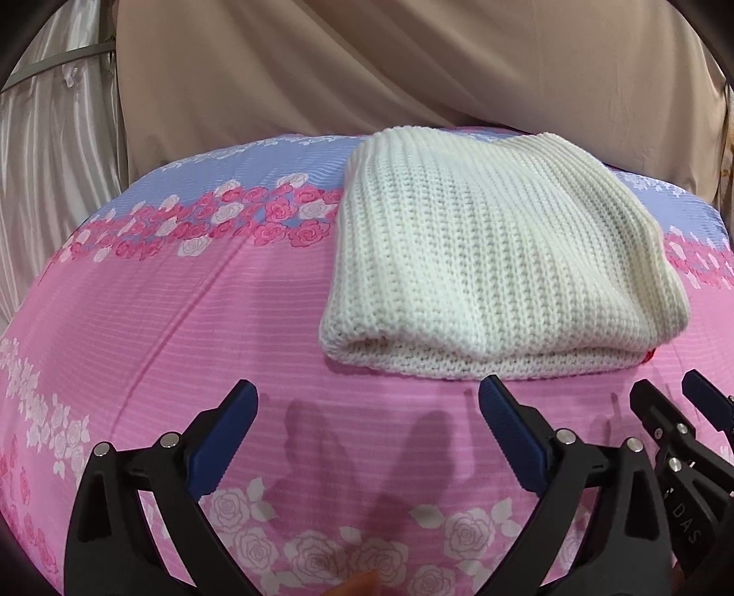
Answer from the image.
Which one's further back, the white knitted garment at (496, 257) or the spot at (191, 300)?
Of the two, the white knitted garment at (496, 257) and the spot at (191, 300), the farther is the spot at (191, 300).
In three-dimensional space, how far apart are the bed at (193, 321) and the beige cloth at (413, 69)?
In the real scene, the bed at (193, 321) and the beige cloth at (413, 69) are separated by 0.49 m, point to point.
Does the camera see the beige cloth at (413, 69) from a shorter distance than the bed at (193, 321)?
No
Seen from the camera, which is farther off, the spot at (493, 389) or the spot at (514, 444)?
Between the spot at (493, 389) and the spot at (514, 444), the more distant from the lens is the spot at (493, 389).
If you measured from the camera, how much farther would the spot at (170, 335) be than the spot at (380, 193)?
Behind the spot at (380, 193), at a greater camera distance, sits the spot at (170, 335), by 0.03 m.
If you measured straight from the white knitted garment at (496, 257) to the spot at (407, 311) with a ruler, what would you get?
The white knitted garment at (496, 257) and the spot at (407, 311) are 0.06 m apart.
